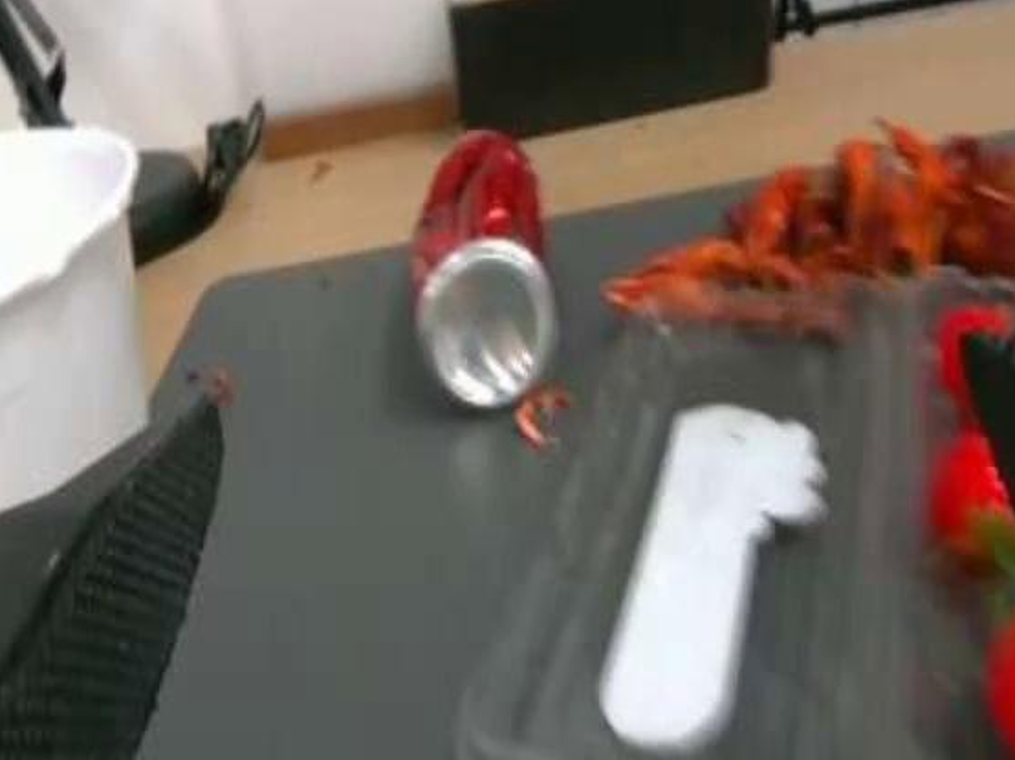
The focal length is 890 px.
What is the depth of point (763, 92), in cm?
64.9
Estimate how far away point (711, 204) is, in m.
0.504
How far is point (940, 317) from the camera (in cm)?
32.6
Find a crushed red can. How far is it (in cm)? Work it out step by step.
Location: (484, 293)
Edges: (413, 274), (542, 265)
Span in pixels = √((542 - 413)² + (274 - 265)²) = 129 px
Actual span ≈ 5.4 cm
Distance from the camera = focal length · actual span / span in pixels = 890 · 5.4 / 129 = 37.3 cm
